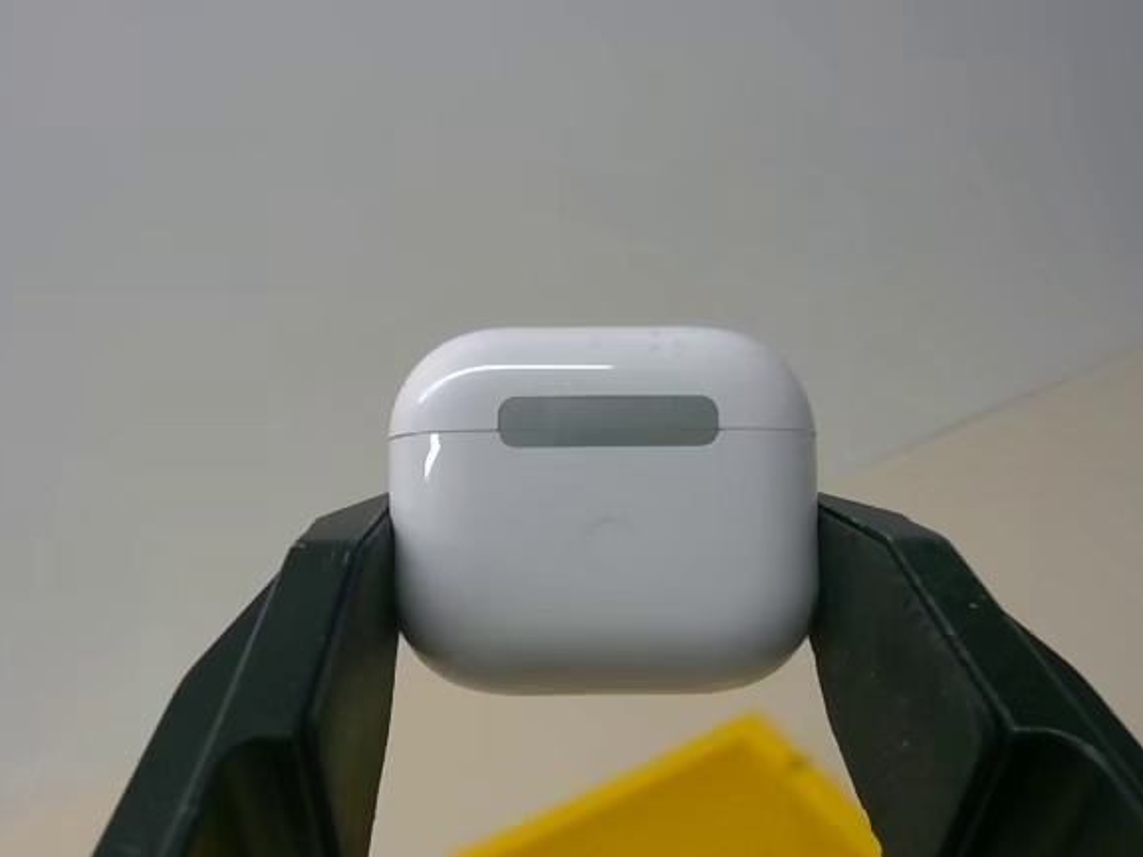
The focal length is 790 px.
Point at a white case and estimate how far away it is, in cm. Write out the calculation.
Location: (602, 512)
Endpoints: (389, 510), (816, 510)
Size in the image = 816 - 389 = 427 px
Actual size: about 4.9 cm
Depth = focal length * actual size / size in the image = 790 * 4.9 / 427 = 9.1 cm
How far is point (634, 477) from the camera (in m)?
0.09
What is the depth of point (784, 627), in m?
0.09
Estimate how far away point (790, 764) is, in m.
0.23
